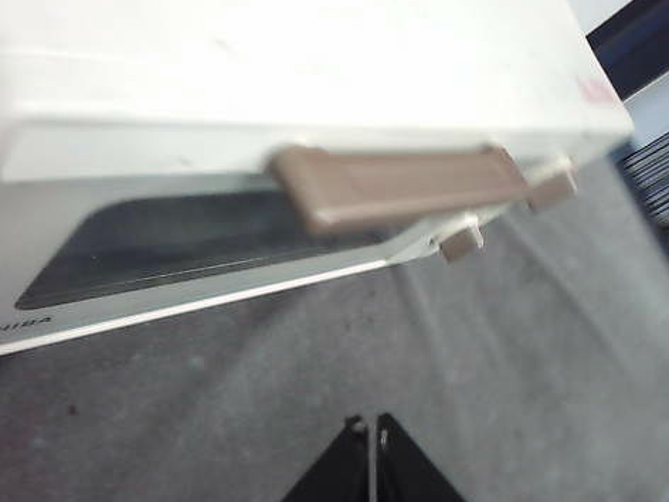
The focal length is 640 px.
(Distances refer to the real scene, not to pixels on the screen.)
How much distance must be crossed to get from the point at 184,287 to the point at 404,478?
0.755 feet

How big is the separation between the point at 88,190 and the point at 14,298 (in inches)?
3.07

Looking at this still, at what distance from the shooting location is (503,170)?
10.58 inches

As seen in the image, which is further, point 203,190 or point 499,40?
point 499,40

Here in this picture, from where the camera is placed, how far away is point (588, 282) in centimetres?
71.5

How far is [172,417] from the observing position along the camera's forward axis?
0.338m

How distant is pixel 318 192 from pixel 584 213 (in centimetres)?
68.4

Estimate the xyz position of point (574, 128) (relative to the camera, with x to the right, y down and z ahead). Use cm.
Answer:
(11.8, -6.0, 31.4)

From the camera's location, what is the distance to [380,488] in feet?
0.327

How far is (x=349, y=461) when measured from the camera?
98 mm

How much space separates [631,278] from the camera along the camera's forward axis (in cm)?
79.2

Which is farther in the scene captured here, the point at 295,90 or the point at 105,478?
the point at 105,478

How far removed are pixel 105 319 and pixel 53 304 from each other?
0.173 ft

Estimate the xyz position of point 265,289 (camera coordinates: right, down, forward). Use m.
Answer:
(-0.042, 0.024, 0.394)

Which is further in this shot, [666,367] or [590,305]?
[666,367]

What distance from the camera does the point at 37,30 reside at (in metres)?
0.139

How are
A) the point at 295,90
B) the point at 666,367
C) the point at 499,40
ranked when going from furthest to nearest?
the point at 666,367
the point at 499,40
the point at 295,90

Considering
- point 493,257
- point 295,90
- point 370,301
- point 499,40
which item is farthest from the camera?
point 493,257

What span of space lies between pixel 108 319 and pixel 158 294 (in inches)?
1.06

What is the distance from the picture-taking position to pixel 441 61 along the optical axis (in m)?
0.250

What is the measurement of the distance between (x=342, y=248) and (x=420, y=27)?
152 millimetres

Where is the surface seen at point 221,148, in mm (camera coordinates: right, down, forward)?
(-30, -28, 177)

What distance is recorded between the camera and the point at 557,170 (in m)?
0.376
